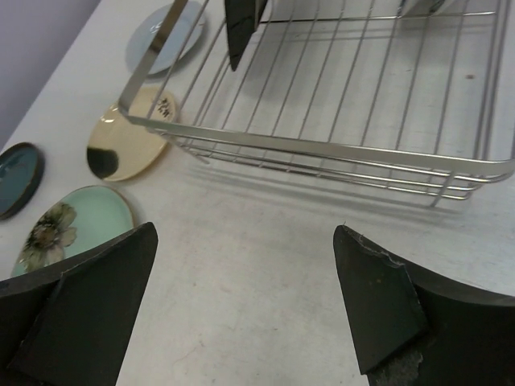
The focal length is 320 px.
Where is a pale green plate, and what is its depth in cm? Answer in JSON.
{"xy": [92, 215], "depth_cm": 40.7}
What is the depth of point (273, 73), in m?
0.394
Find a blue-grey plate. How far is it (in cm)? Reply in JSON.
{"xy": [142, 38], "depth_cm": 53.3}
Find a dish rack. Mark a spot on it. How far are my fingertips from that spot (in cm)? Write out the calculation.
Where the fingertips would meet: at (244, 232), depth ≈ 14.9 cm
Dish rack: at (349, 92), depth ≈ 34.2 cm
Ahead = object depth - fingertip depth = 34.2 - 14.9 = 19.3 cm
Right of the fingertips ≈ 10.6 cm
Down from the fingertips ≈ -13.2 cm
Distance = √(ahead² + right² + down²) = √(19.3² + 10.6² + (-13.2)²) = 25.7 cm
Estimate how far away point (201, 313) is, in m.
0.307
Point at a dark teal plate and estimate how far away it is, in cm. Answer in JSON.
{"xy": [22, 162], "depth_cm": 52.9}
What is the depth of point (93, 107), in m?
0.520
